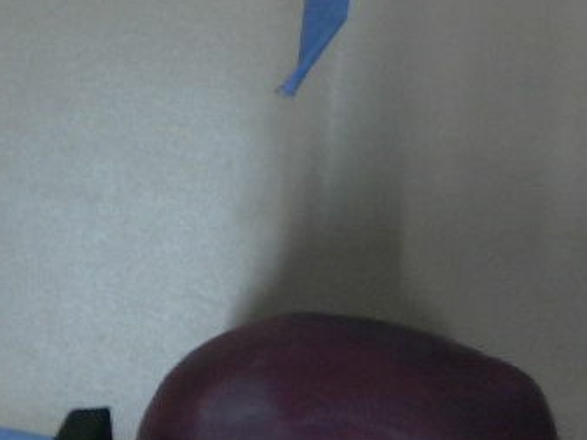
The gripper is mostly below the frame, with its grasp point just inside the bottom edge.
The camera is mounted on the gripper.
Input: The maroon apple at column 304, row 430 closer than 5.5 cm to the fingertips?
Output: Yes.
